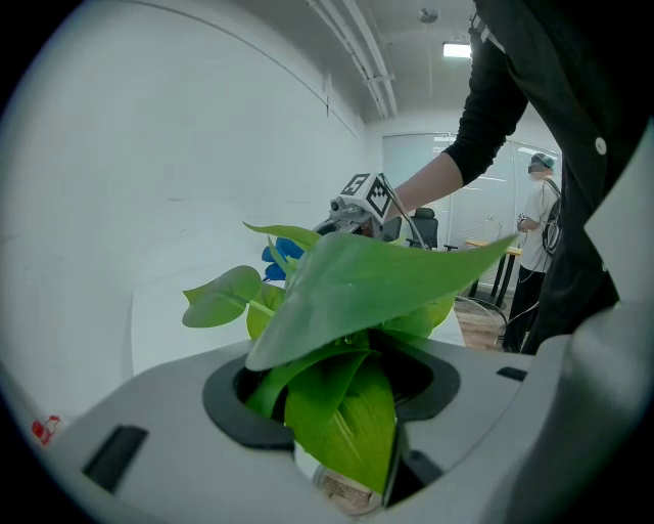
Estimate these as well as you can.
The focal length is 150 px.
more distant of point (316,223) / point (277,151): Point (316,223).
more distant of point (335,220) / point (311,227): Point (311,227).
more distant of point (331,170) / point (312,158): Point (331,170).
distance camera to point (200,256): 58.1 cm.
estimated 3D distance, point (335,220) to point (311,227): 103.3 cm.
